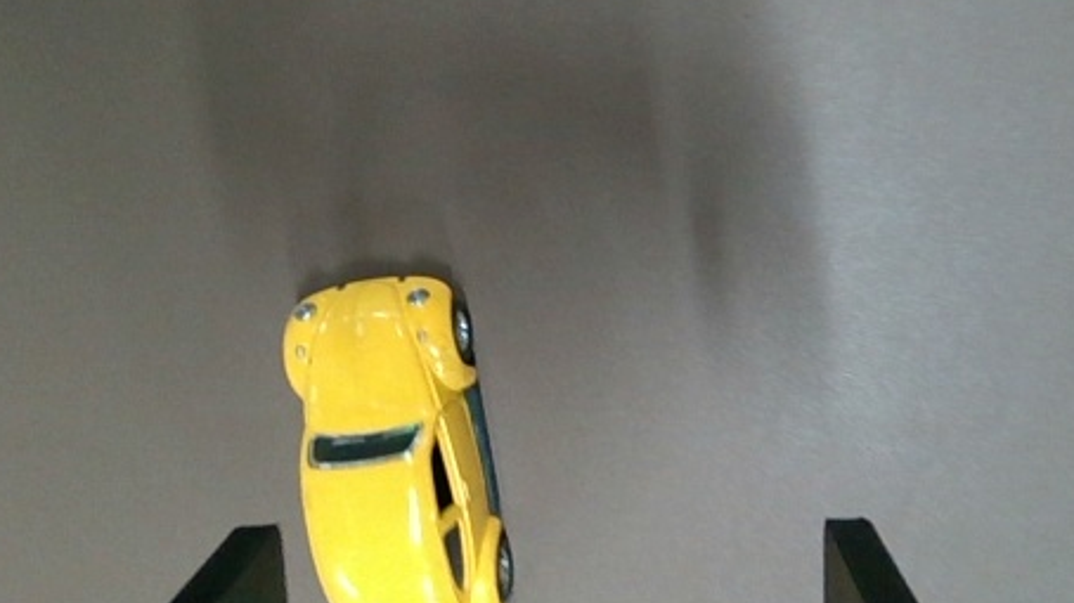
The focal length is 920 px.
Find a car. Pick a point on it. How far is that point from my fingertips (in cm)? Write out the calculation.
Where the fingertips would meet: at (558, 533), depth ≈ 16.4 cm
Car: at (410, 549), depth ≈ 22.4 cm
Ahead = object depth − fingertip depth = 22.4 − 16.4 = 6.0 cm
Right of the fingertips ≈ -4.0 cm
Down from the fingertips ≈ 2.6 cm
Distance = √(ahead² + right² + down²) = √(6.0² + (-4.0)² + 2.6²) = 7.7 cm
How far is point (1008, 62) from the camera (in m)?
0.231
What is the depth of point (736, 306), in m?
0.244
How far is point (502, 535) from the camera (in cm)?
25.4
